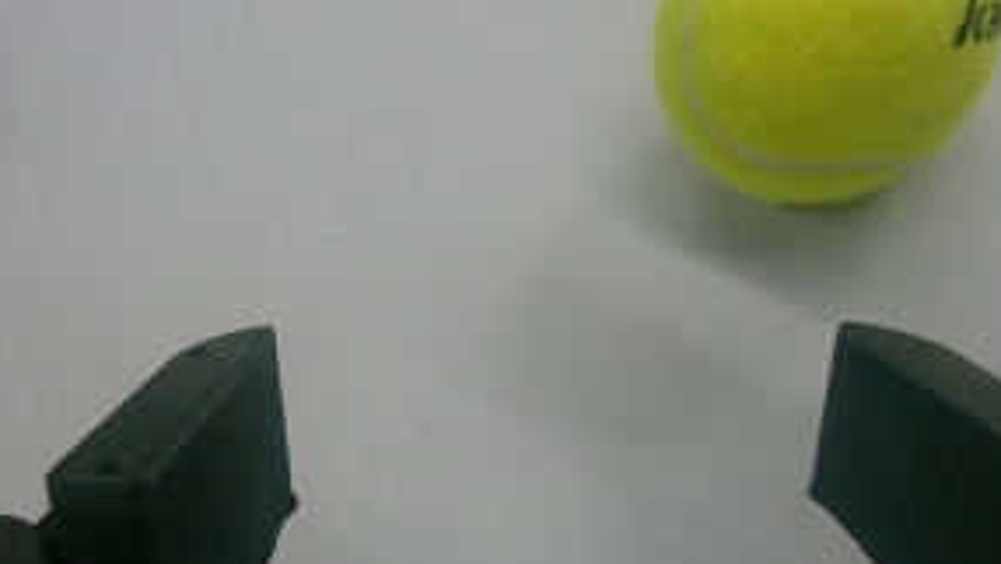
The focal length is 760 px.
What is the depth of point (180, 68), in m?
0.269
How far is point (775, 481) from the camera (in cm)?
15.8
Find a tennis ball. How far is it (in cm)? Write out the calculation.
Location: (824, 64)
Edge pixels: (659, 85), (981, 85)
Apparent span = 981 - 659 = 322 px
Actual span ≈ 5.8 cm
Distance = focal length * actual span / apparent span = 760 * 5.8 / 322 = 13.7 cm
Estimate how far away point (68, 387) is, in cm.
22.5
